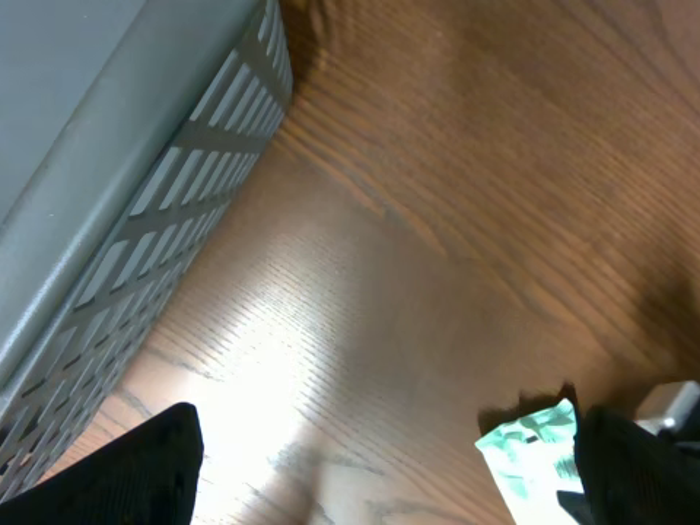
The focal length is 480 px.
How far must the fingertips go to be at the grey slatted plastic basket at (76,190) (m)? Leave out the unit. 0.088
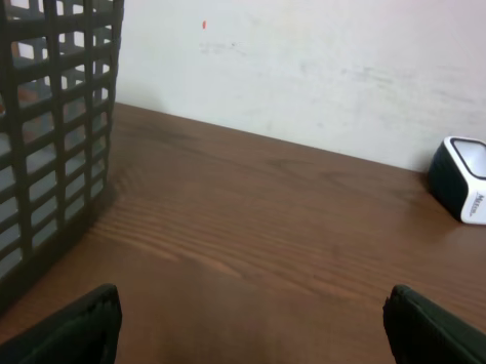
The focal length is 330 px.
How far must the fingertips go to be at the basket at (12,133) (m)? Leave out the unit. 0.183
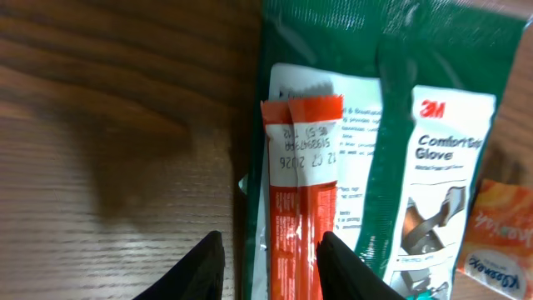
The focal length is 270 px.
How far must the fingertips go to be at the package at (400,150) (m)? Leave out the unit. 0.072
